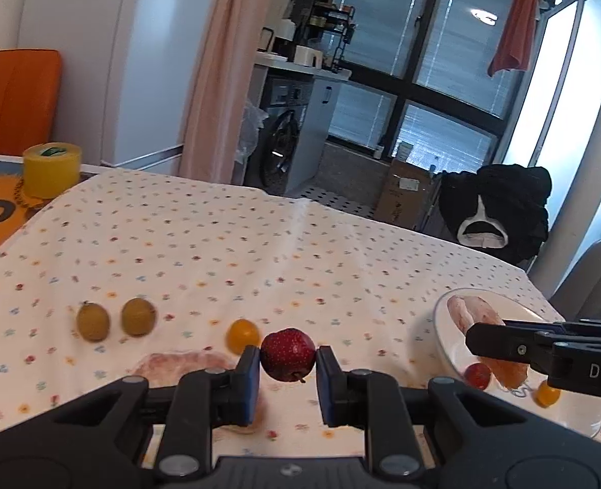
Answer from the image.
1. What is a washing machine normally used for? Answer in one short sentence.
It is used for washing clothes and other laundry.
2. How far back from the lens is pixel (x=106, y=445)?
0.057 m
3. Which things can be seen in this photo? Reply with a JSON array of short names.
["robot gripper", "second gripper arm", "dark red fruit", "small orange fruits", "small red fruit", "round greenish-brown fruits", "white plate", "table with patterned tablecloth", "roll of yellow tape", "orange chair", "pink curtain", "washing machine", "cardboard box", "black bag or clothing", "hanging reddish cloth", "windows with blinds"]
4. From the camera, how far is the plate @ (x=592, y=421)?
0.231 m
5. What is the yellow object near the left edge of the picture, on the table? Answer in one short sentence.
It is a roll of yellow tape.
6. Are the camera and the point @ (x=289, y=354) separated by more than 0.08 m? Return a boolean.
True
